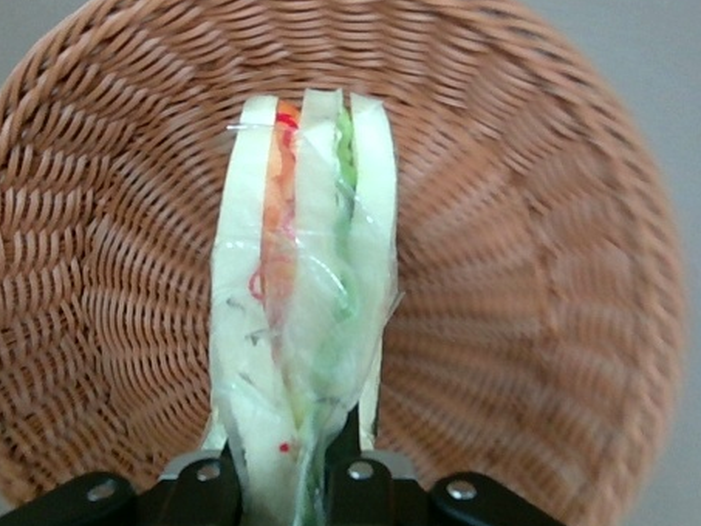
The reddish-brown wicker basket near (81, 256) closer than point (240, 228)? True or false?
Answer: false
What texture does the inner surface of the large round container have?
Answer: A woven wicker texture
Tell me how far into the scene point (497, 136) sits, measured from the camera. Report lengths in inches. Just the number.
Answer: 9.8
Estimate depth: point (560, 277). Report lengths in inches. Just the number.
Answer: 10.1
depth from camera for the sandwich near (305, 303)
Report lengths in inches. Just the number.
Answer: 5.4
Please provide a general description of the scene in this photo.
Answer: A black gripper holds a wrapped sandwich with white bread and visible orange and green fillings. Behind it is a round, brown woven basket resting on a plain grey surface.
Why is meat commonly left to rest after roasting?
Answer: Resting allows the juices to redistribute, so that less is lost when the meat is carved.
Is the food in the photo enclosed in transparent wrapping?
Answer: Yes, it is enclosed in clear wrapping.
